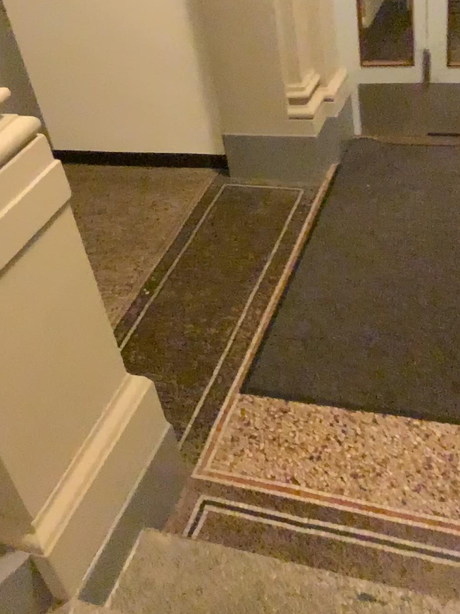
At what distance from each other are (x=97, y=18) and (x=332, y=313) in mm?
2079

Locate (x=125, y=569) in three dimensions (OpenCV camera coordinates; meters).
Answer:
(-0.30, 0.75, 2.19)

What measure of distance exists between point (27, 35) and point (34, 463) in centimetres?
306

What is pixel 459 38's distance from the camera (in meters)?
4.23

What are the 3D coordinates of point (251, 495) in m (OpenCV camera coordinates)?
(0.07, 0.62, 2.53)

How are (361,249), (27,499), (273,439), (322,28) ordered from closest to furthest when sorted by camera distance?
(27,499) < (273,439) < (361,249) < (322,28)

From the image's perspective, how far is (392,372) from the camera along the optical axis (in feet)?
9.27

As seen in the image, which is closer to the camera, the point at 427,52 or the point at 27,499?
the point at 27,499

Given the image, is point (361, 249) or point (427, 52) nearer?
point (361, 249)

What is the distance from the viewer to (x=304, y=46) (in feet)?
12.5

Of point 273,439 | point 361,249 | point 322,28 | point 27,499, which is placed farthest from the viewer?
point 322,28

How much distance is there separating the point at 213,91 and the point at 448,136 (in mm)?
1323

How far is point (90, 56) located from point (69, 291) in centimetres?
255

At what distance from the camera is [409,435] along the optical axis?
260cm

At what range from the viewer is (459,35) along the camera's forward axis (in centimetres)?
429

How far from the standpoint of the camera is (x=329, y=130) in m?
3.94

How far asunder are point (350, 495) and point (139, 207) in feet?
7.18

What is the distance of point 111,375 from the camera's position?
2.21 m

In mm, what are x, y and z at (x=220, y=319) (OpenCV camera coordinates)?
(-41, 55, 3242)

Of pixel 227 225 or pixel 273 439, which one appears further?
pixel 227 225

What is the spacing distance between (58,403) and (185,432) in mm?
880

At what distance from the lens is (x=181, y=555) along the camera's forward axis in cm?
226

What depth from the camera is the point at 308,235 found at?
3.62 meters
